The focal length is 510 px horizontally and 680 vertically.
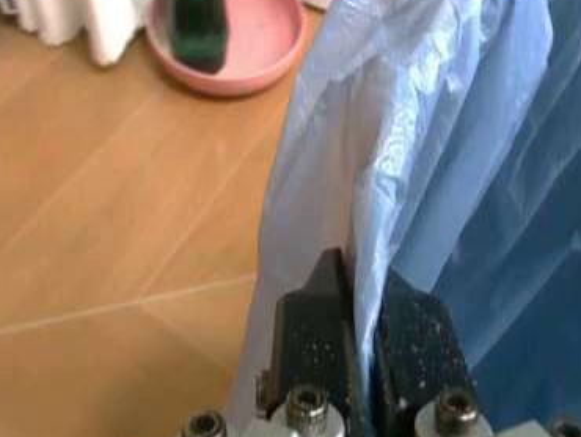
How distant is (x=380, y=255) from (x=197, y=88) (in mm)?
582

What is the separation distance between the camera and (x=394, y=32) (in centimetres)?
13.0

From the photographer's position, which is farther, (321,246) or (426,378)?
(321,246)

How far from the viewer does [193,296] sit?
517mm

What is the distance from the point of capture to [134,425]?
445 millimetres

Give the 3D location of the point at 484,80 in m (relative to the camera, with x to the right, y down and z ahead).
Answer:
(0.054, -0.029, 0.142)

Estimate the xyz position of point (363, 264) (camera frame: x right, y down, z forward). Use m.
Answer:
(0.016, 0.007, 0.107)

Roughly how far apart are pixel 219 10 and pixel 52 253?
0.298m

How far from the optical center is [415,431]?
85 millimetres

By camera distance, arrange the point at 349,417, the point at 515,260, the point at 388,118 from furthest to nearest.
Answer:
the point at 515,260
the point at 388,118
the point at 349,417

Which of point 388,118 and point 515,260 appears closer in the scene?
point 388,118

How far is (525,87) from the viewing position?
144mm

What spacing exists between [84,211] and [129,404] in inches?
7.41

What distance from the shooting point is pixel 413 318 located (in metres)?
0.106

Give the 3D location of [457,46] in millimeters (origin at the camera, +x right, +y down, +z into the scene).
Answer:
(42, -32, 127)

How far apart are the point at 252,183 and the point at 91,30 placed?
24.9cm

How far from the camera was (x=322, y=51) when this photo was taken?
153 millimetres

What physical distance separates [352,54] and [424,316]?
0.201 feet

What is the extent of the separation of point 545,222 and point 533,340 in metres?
0.056

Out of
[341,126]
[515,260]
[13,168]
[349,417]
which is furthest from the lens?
[13,168]

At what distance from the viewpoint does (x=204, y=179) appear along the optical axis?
0.600 m

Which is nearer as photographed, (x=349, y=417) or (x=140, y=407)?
(x=349, y=417)

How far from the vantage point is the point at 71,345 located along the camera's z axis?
1.580 ft
